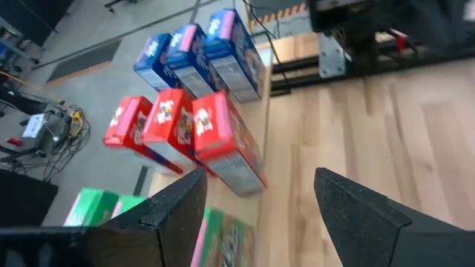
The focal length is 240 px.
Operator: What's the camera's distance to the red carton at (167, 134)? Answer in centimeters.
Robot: ~26.6 cm.
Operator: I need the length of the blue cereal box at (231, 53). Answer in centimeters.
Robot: ~14.0 cm.
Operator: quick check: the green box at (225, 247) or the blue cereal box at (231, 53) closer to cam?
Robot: The green box.
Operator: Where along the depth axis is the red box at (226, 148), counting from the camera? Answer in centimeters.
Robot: ~22.6 cm.
